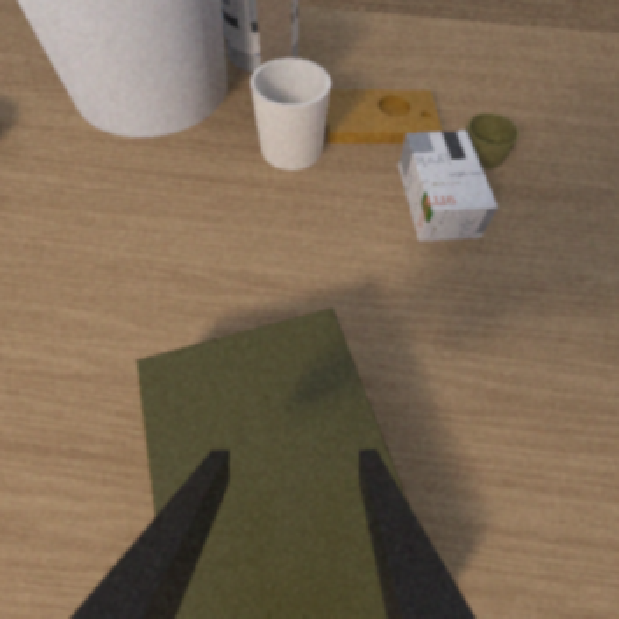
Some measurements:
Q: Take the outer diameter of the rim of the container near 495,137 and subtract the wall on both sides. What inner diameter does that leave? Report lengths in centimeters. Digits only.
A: 3.1
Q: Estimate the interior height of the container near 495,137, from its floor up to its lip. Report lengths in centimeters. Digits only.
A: 1.8
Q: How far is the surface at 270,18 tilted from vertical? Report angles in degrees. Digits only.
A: 0
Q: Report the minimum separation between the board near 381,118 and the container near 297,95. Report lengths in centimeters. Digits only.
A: 0.4
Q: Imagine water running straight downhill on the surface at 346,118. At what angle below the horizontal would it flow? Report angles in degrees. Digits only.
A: 0
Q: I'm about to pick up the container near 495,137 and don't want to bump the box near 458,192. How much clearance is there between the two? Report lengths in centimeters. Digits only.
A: 0.9
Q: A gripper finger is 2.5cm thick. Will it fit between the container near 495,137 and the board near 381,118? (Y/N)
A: N
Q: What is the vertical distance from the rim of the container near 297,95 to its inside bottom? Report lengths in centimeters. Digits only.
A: 4.9
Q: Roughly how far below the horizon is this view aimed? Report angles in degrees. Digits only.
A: 61
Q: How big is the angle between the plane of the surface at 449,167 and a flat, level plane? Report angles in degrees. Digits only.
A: 0
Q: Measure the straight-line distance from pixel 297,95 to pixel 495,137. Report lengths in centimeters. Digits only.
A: 14.4
